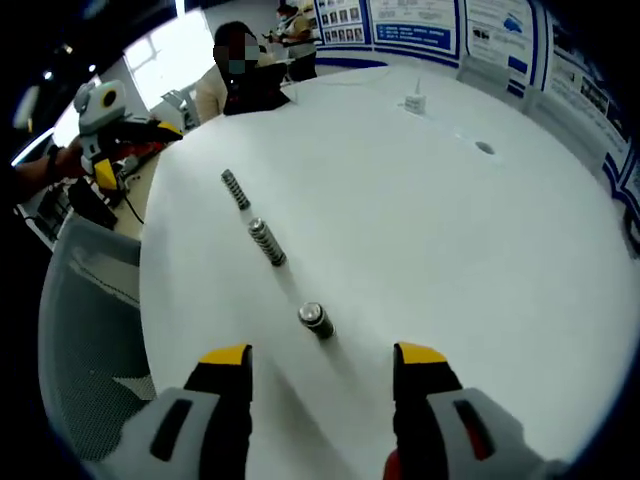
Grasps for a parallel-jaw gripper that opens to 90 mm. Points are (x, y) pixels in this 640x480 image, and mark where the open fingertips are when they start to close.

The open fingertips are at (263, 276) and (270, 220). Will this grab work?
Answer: Yes

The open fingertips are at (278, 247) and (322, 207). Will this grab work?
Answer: No

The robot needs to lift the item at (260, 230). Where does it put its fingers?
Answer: [[251, 247], [287, 243]]

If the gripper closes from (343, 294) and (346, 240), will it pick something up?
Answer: No

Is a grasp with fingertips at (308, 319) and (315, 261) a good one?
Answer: No

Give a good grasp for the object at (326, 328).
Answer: [[299, 341], [340, 307]]

